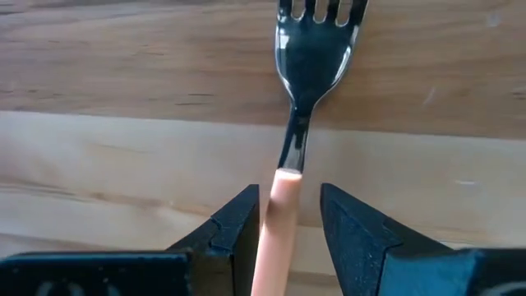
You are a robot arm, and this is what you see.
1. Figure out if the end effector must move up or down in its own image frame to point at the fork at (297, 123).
up
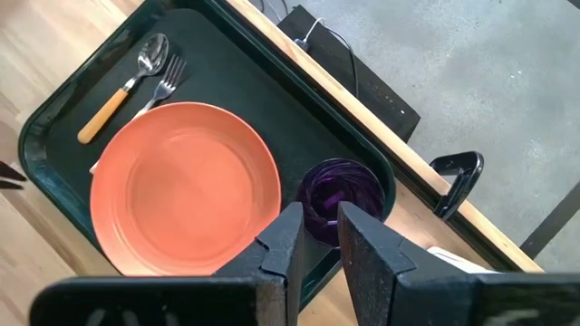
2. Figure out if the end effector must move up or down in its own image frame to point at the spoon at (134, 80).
up
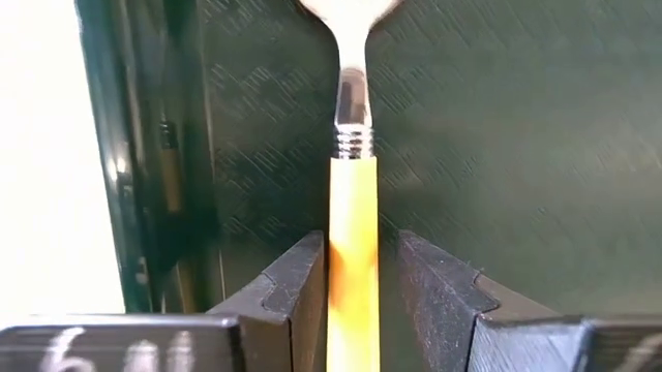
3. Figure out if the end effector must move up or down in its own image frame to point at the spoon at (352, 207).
up
